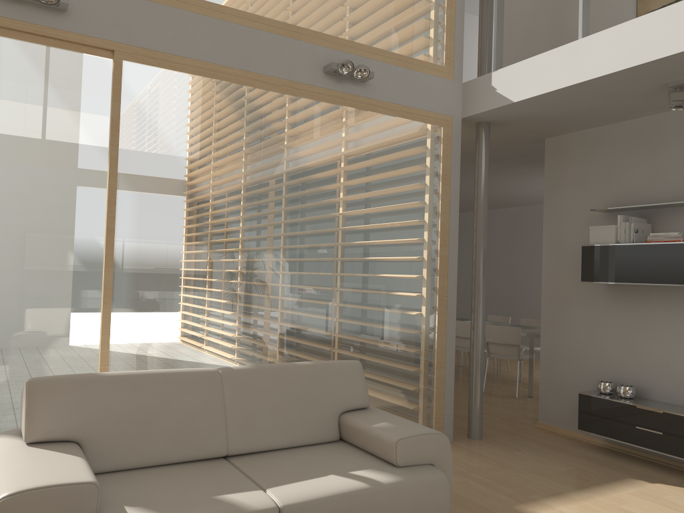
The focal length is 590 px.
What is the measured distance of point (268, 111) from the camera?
161 inches

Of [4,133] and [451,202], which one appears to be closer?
[4,133]

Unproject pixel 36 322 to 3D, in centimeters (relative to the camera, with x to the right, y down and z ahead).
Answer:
(-173, 37, 335)

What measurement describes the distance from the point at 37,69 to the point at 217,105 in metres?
1.06

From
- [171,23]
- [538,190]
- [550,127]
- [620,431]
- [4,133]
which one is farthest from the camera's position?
[538,190]

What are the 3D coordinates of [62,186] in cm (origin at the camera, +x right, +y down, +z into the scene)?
(-162, -40, 343)

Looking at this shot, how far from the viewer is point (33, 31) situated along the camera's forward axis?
3332 millimetres

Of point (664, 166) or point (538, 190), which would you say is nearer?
point (664, 166)

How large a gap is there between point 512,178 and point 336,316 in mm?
4403

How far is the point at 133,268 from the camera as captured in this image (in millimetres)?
3603

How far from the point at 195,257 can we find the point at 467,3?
676 cm

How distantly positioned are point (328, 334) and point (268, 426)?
1327mm

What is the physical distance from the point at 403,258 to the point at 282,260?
104cm

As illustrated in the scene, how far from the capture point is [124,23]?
3588mm

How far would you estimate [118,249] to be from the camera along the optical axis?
356 centimetres

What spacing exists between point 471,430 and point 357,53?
319cm

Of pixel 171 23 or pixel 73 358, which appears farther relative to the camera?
pixel 171 23

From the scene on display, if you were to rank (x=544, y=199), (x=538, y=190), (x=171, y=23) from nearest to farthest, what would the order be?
(x=171, y=23)
(x=544, y=199)
(x=538, y=190)

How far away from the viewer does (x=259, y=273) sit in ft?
13.2

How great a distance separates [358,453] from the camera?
3.07 metres

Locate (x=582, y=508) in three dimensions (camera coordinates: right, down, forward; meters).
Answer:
(1.44, 1.51, 3.54)

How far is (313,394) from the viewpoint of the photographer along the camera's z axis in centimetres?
325

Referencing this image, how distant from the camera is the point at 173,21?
3.74 meters
